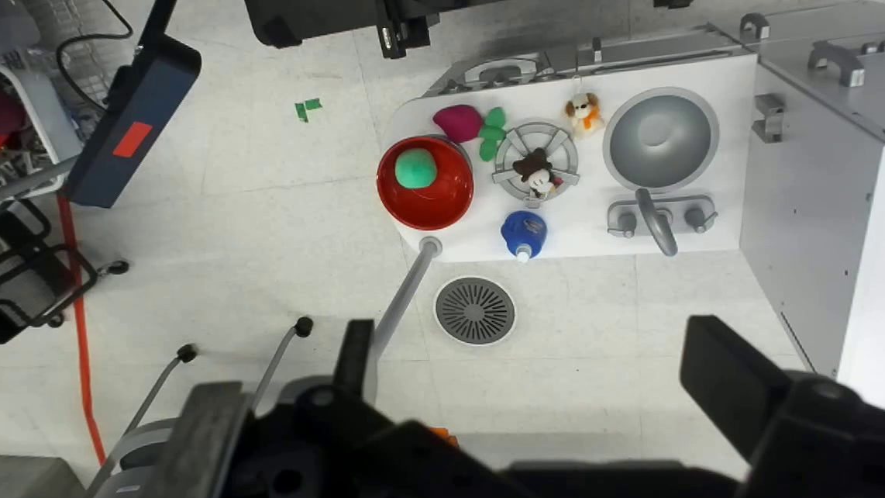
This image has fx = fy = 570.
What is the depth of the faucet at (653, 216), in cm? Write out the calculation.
Physical size ≈ 10.8 cm
Edges: (639, 188), (673, 255)
Size in the image = sqrt((673 - 639)^2 + (255 - 188)^2) = 75 px
Depth = focal length * physical size / size in the image = 570 * 10.8 / 75 = 82.1 cm
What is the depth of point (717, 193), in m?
0.891
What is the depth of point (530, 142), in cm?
92.3
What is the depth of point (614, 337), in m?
1.613
